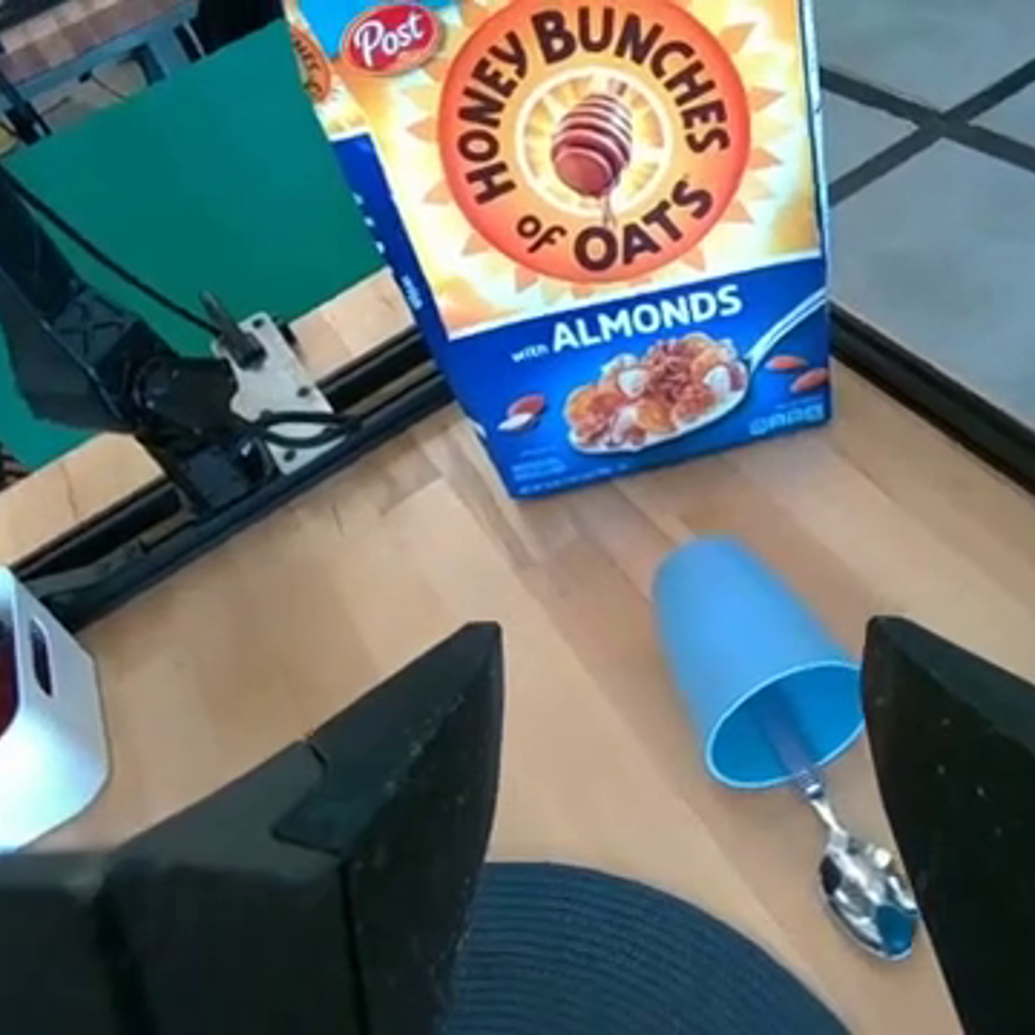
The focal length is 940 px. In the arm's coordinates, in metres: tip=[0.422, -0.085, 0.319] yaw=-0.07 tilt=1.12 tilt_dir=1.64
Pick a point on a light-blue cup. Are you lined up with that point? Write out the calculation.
Light-blue cup: pixel (757, 677)
Spot straight below the gripper: below the image
Gap right in the image ≈ -0.010 m
Gap up in the image ≈ 0.146 m
Image right, in the arm's axes = (cos(yaw), sin(yaw)) = (cos(-0.07), sin(-0.07)) = (0.998, -0.070)
Image up, in the arm's axes = (-sin(yaw), cos(yaw)) = (0.070, 0.998)
Move = gap right * image right + gap up * image up = -0.010 * (0.998, -0.070) + 0.146 * (0.070, 0.998) = (0.000, 0.146) m
New position = tip + move = (0.422, -0.085) + (0.000, 0.146) = (0.422, 0.061) m
Distance to move = sqrt(0.000^2 + 0.146^2) = 0.146 m
Lined up (within 0.02 m)? 0.146 >= 0.02, so no
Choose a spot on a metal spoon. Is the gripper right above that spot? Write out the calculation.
Metal spoon: pixel (863, 881)
Spot straight below the gripper: below the image
Gap right in the image ≈ 0.015 m
Gap up in the image ≈ 0.084 m
Image right, in the arm's axes = (cos(yaw), sin(yaw)) = (cos(-0.07), sin(-0.07)) = (0.998, -0.070)
Image up, in the arm's axes = (-sin(yaw), cos(yaw)) = (0.070, 0.998)
Move = gap right * image right + gap up * image up = 0.015 * (0.998, -0.070) + 0.084 * (0.070, 0.998) = (0.021, 0.083) m
New position = tip + move = (0.422, -0.085) + (0.021, 0.083) = (0.443, -0.002) m
Distance to move = sqrt(0.021^2 + 0.083^2) = 0.086 m
Lined up (within 0.02 m)? 0.086 >= 0.02, so no
